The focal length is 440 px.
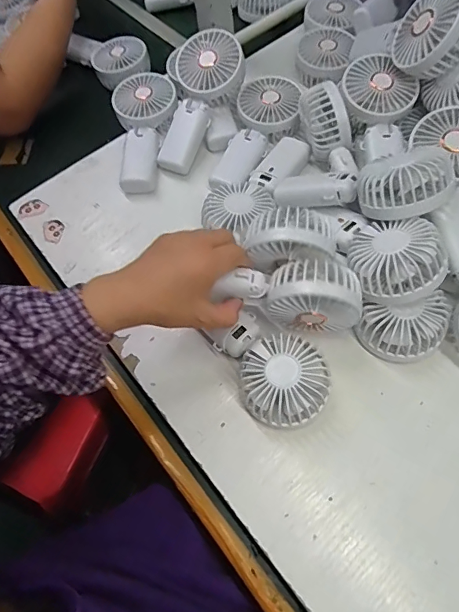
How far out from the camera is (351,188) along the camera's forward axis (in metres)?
0.45

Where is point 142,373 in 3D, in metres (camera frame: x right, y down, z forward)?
(-0.091, 0.071, 0.461)

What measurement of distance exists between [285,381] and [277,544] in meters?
0.14

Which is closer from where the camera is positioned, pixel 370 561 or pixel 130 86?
pixel 370 561

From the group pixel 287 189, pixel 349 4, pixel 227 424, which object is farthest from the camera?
pixel 349 4

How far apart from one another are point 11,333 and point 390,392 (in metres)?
0.34

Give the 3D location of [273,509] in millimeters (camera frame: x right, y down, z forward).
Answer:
(39, 181, 390)

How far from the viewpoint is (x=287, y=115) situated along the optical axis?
579 millimetres

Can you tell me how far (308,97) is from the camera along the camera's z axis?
20.98 inches

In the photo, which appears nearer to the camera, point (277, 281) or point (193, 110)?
point (277, 281)

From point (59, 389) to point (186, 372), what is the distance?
0.460 feet

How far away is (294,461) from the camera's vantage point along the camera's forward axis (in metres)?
0.41

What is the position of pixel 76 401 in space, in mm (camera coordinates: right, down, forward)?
(-270, 169, 775)

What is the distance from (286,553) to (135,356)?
0.24m

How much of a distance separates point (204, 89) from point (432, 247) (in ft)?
1.20

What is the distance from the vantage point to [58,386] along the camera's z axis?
348mm

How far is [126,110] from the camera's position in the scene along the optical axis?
1.993ft

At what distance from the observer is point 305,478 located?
1.307 ft

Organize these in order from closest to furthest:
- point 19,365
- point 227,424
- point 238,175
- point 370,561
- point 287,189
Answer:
point 19,365, point 370,561, point 227,424, point 287,189, point 238,175

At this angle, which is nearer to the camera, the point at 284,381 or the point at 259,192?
the point at 284,381

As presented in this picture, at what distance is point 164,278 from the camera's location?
14.23 inches

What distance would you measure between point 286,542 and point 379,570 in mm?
78

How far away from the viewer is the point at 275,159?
551 mm
